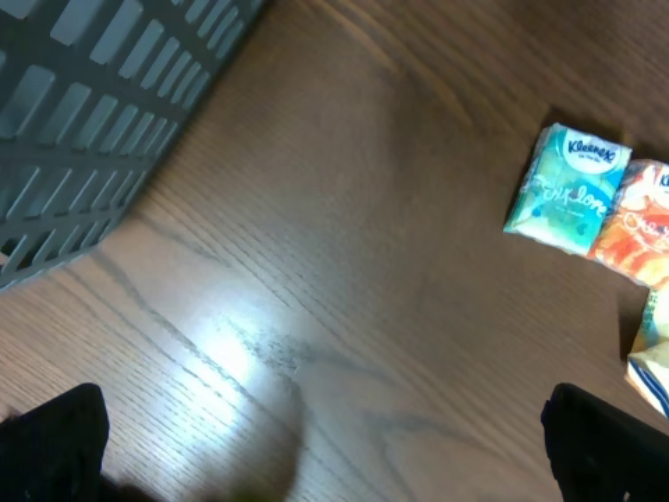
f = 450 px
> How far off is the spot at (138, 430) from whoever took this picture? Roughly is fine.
about 35 cm
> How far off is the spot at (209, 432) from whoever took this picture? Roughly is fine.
about 35 cm
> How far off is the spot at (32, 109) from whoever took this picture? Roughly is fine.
about 14 cm
